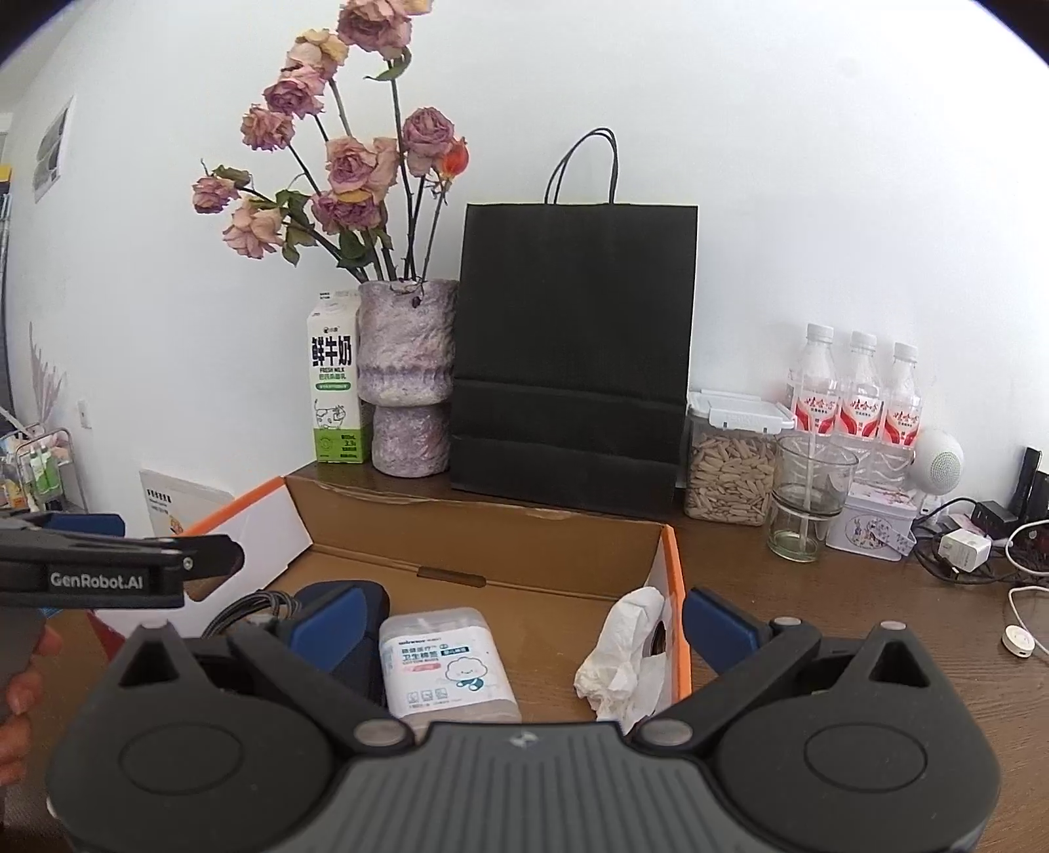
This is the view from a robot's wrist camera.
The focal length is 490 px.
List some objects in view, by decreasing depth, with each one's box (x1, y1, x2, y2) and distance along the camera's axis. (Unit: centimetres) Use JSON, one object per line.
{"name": "green white milk carton", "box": [307, 290, 371, 463], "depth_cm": 62.2}
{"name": "purple stone vase", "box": [357, 280, 458, 407], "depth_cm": 53.3}
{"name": "black paper bag", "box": [451, 129, 698, 516], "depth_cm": 48.3}
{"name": "clear plastic water bottle", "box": [785, 323, 839, 434], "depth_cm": 47.5}
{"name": "clear plastic food container", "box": [684, 390, 795, 526], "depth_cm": 47.4}
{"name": "clear plastic water bottle", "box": [837, 331, 883, 440], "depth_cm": 46.5}
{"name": "clear plastic water bottle", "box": [881, 343, 922, 446], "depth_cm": 44.7}
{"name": "clear drinking glass", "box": [766, 433, 859, 562], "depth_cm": 40.3}
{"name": "cardboard box", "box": [168, 467, 691, 722], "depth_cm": 37.5}
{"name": "crumpled white tissue", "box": [574, 587, 666, 734], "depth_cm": 23.7}

